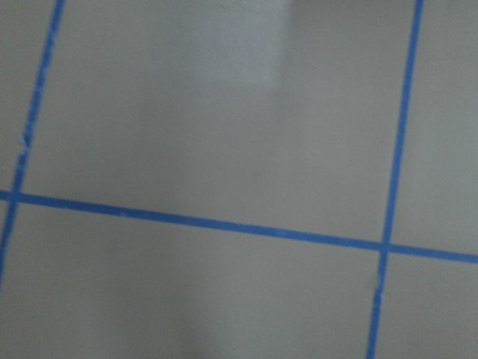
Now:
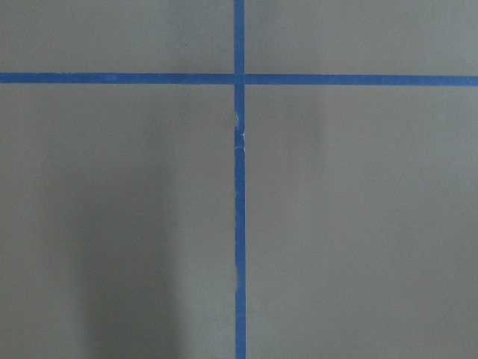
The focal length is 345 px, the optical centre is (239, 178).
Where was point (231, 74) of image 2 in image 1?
[379, 243]
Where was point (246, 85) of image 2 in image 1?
[389, 253]
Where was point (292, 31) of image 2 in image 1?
[432, 212]
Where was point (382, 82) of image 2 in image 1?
out of view
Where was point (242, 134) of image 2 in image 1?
[380, 294]
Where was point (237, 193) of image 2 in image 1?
[369, 345]
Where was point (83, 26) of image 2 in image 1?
[262, 185]
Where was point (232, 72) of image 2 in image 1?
[381, 241]
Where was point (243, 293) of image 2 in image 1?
out of view
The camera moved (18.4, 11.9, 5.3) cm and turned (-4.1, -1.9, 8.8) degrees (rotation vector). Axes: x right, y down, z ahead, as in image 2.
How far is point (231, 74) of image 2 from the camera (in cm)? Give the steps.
In image 1: (379, 243)
Lens distortion: small
Without the rotation = (379, 243) rotated by (4.1, 1.9, -8.8) degrees = (398, 195)
Parallax in x = 398 − 231 = 167 px
Pixels from centre = 398 − 239 = 159 px
Depth = (focal length × move right − pixels from centre × move ahead) ÷ parallax = (345 × 18.4 − 159 × 5.3) ÷ 167 = (6348 − 842.7) ÷ 167 = 5505.3 ÷ 167 = 33.0 cm
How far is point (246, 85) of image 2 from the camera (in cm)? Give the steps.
In image 1: (389, 253)
Lens distortion: small
Without the rotation = (389, 253) rotated by (4.1, 1.9, -8.8) degrees = (409, 204)
Parallax in x = 409 − 246 = 163 px
Pixels from centre = 409 − 239 = 170 px
Depth = (focal length × move right − pixels from centre × move ahead) ÷ parallax = (345 × 18.4 − 170 × 5.3) ÷ 163 = (6348 − 901) ÷ 163 = 5447 ÷ 163 = 33.4 cm
